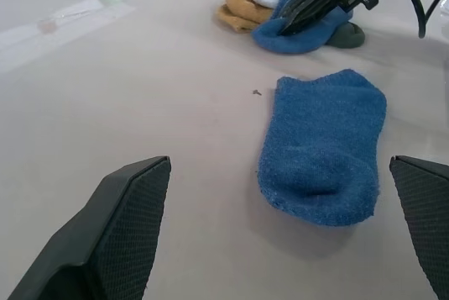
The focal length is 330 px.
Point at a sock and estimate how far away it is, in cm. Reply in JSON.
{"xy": [318, 160], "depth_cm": 20.4}
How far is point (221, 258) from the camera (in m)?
0.165
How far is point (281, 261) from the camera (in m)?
0.167
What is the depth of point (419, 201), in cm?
8.8
